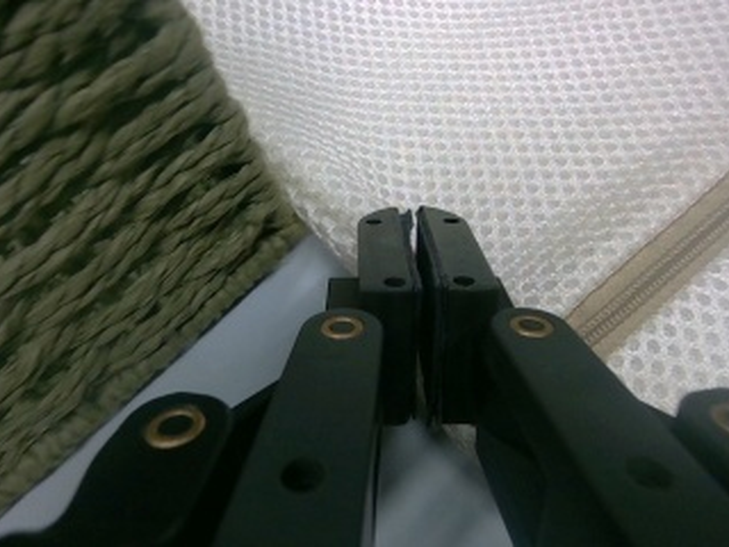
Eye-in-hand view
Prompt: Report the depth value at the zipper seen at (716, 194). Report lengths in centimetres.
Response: 11.3 centimetres

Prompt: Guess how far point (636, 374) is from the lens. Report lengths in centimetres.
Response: 9.5 centimetres

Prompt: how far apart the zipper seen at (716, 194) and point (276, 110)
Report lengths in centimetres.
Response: 11.5 centimetres

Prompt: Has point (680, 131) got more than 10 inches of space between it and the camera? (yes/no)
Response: no

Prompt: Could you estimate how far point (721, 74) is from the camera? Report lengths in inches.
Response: 4.9 inches

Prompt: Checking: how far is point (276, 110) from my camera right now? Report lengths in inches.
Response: 5.6 inches

